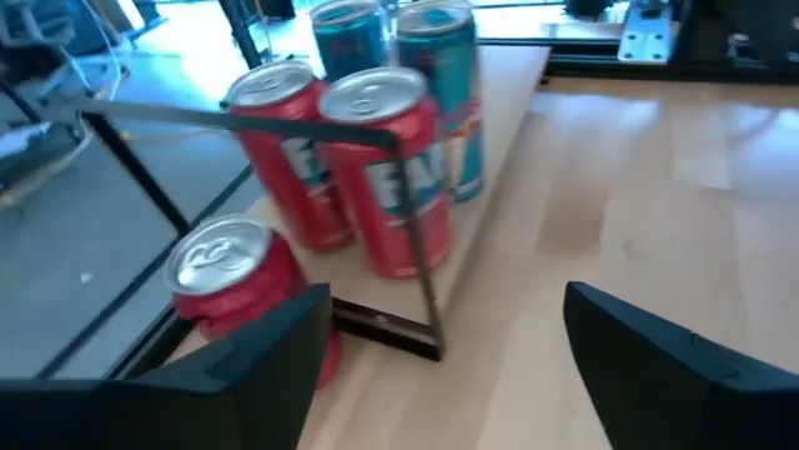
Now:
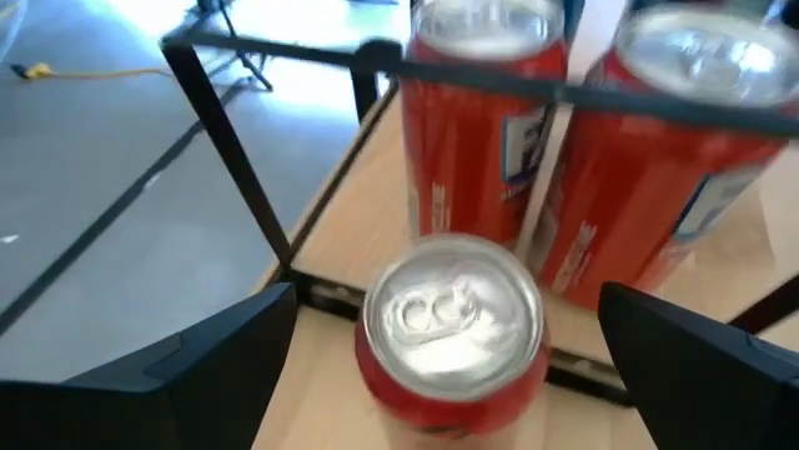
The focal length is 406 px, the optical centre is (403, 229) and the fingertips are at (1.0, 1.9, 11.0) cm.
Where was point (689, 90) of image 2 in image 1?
[344, 115]
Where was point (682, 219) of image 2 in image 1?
[378, 197]
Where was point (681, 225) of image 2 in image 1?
[381, 202]
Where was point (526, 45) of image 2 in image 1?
[283, 93]
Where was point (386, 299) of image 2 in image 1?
[188, 250]
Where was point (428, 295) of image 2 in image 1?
[208, 245]
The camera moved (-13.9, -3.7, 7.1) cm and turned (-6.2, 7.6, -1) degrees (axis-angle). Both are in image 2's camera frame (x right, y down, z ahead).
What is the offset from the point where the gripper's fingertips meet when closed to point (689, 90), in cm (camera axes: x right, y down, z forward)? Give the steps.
Match in image 1: (344, 115)
Lens distortion: small
With the camera's turn undone = (344, 115) rotated by (6.2, -7.6, 1) degrees = (287, 60)
Disparity in x = 287 - 689 = -402 px
Pixels from centre = 287 - 403 = -116 px
Depth = (focal length * move right - pixels from centre * move ahead) / disparity = (406 * (-13.9) - (-116) * 7.1) / (-402) = (-5643.4 - (-823.6)) / (-402) = -4819.8 / (-402) = 12.0 cm
Right of the camera ≈ 8.6 cm
Down from the camera ≈ -4.2 cm
Offset = (right, down, depth) - fingertips = (8.6, -4.2, 12.0) - (1.0, 1.9, 11.0) = (7.6, -6.1, 1.0) cm
Between the fingers? no
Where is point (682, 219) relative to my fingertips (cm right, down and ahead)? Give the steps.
Match in image 1: (378, 197)
Lens distortion: small
With the camera's turn undone = (378, 197) rotated by (6.2, -7.6, 1) degrees = (323, 150)
Disparity in x = 323 - 682 = -359 px
Pixels from centre = 323 - 403 = -80 px
Depth = (focal length * move right - pixels from centre * move ahead) / disparity = (406 * (-13.9) - (-80) * 7.1) / (-359) = (-5643.4 - (-568)) / (-359) = -5075.4 / (-359) = 14.1 cm
Right of the camera = (x - centre x) * depth / focal length = (682 - 403) * 14.1 / 406 = 9.7 cm
Down from the camera = (y - centre y) * depth / focal length = (219 - 229) * 14.1 / 406 = -0.3 cm
Offset = (right, down, depth) - fingertips = (9.7, -0.3, 14.1) - (1.0, 1.9, 11.0) = (8.7, -2.2, 3.1) cm
Between the fingers? no
